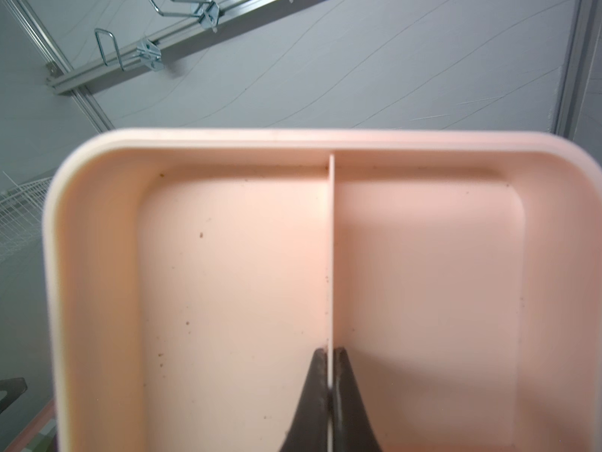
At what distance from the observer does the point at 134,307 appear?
0.11 meters

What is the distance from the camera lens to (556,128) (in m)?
0.48

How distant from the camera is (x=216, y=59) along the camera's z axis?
61.9 centimetres

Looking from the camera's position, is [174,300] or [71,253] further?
[174,300]

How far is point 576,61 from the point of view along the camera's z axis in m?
0.41

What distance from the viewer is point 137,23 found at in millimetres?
598

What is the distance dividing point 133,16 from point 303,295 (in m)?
0.77

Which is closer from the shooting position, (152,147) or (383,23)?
(152,147)

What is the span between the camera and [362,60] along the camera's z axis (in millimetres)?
530

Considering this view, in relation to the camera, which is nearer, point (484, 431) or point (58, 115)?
point (484, 431)

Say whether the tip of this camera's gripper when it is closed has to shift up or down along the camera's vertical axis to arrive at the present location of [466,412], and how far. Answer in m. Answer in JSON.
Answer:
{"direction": "down", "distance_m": 0.031}

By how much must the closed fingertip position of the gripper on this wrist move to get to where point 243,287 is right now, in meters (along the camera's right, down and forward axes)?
(-0.032, -0.026, 0.010)

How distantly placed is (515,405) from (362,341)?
7.5cm

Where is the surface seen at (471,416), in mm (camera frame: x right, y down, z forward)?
(79, 82, 111)

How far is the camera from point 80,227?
0.09m

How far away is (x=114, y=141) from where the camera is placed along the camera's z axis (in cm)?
7.9

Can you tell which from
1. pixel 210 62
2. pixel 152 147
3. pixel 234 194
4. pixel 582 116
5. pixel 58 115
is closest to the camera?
pixel 152 147

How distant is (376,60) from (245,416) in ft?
1.99

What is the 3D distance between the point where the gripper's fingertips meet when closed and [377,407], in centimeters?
4.4

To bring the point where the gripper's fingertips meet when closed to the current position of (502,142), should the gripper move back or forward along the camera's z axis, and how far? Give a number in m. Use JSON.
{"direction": "back", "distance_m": 0.024}

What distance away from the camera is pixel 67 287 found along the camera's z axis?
85 millimetres

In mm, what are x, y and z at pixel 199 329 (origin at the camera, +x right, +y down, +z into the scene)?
(-41, 39, 109)

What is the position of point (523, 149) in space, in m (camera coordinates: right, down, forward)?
(0.068, -0.022, 0.071)

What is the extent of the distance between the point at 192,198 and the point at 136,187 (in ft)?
0.06

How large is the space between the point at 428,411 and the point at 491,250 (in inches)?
2.95

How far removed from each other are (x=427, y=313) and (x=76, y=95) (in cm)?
99.6

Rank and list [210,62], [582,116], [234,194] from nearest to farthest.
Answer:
[234,194] → [582,116] → [210,62]
